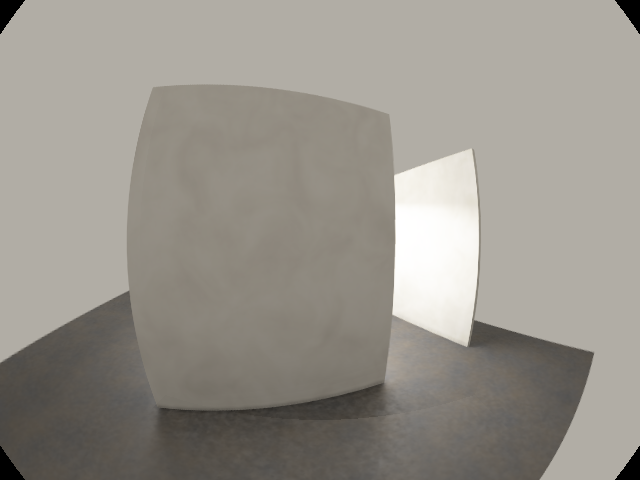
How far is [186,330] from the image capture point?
1.15 meters

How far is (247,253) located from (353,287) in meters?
0.73

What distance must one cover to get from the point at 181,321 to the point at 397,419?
1.54 meters

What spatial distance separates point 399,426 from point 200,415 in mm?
1339

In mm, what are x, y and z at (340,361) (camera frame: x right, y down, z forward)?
(149, 880, 1497)

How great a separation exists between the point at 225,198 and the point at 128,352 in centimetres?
209.3

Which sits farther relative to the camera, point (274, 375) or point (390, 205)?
point (390, 205)

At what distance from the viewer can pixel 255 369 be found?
1294 mm

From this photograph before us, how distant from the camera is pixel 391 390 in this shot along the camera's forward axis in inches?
59.55

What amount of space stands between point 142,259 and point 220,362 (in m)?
0.80

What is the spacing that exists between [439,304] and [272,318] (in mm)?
2191

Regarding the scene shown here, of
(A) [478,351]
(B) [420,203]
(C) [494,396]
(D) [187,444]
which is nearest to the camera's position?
(D) [187,444]

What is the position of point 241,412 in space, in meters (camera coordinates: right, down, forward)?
(-0.549, 1.207, 1.220)

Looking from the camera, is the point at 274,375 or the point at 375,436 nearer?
the point at 375,436

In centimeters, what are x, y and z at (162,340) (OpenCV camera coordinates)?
(-98.0, 62.5, 109.5)

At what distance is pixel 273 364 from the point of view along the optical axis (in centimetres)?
133.5

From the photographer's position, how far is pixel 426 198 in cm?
280.5

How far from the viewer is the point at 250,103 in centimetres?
126.9

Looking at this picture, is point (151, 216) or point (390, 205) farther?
point (390, 205)

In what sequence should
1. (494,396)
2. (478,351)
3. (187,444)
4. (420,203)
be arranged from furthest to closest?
(420,203)
(478,351)
(494,396)
(187,444)

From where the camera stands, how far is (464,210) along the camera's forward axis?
2.22 meters

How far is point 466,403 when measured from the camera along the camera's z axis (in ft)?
3.78

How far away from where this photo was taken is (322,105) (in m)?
1.44
